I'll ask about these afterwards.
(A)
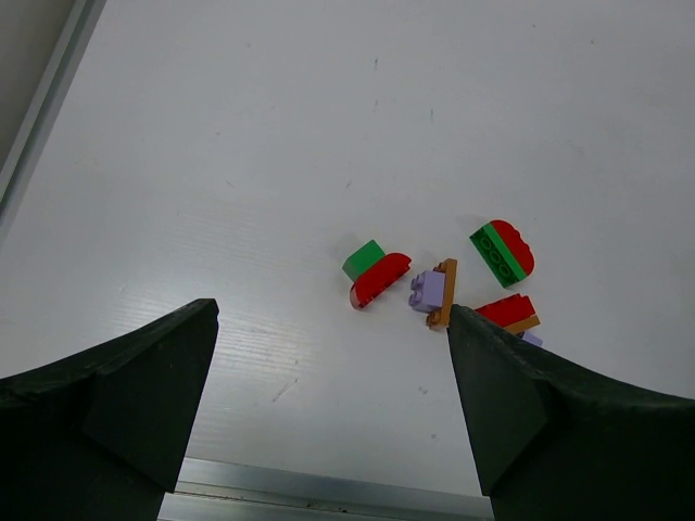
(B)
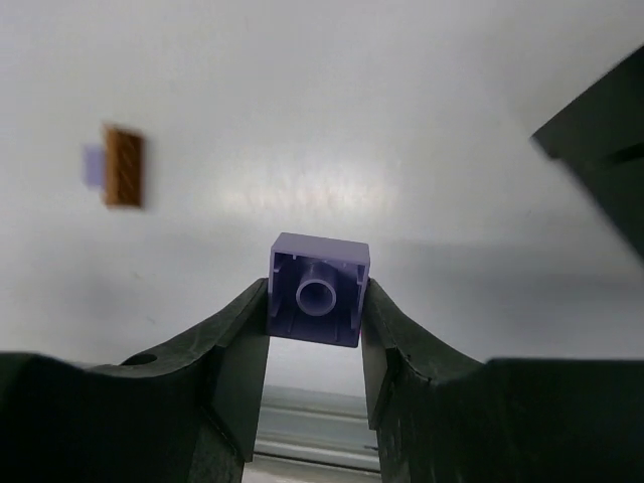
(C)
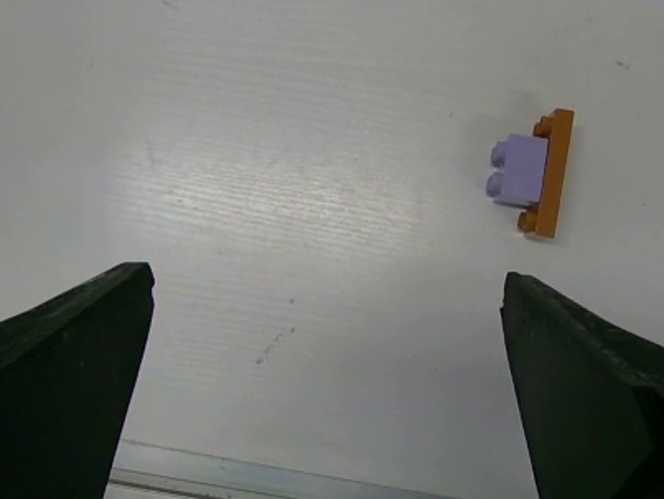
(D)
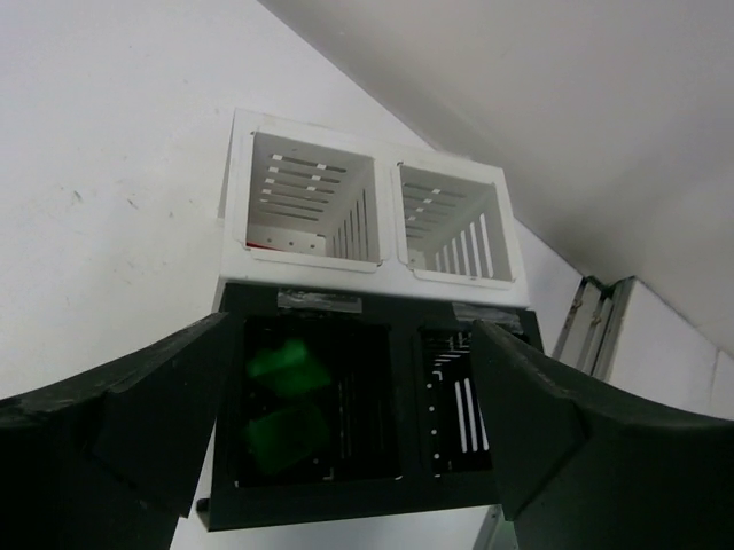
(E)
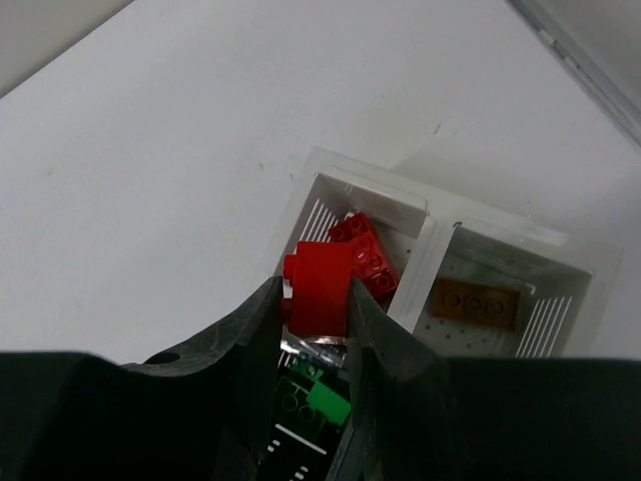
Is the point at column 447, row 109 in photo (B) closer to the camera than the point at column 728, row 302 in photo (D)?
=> yes
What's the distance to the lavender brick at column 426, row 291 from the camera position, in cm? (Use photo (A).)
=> 38.3 centimeters
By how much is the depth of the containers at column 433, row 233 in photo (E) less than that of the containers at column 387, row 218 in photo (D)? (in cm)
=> 3.6 centimeters
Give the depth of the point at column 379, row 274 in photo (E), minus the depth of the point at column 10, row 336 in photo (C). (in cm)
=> 19.4 centimeters
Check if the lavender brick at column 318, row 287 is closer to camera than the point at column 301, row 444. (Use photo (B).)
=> yes
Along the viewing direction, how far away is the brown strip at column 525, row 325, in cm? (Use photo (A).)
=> 38.9 centimeters
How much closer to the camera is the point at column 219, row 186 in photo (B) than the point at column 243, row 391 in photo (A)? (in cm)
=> 5.4 centimeters
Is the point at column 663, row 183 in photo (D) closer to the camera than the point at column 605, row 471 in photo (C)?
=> no
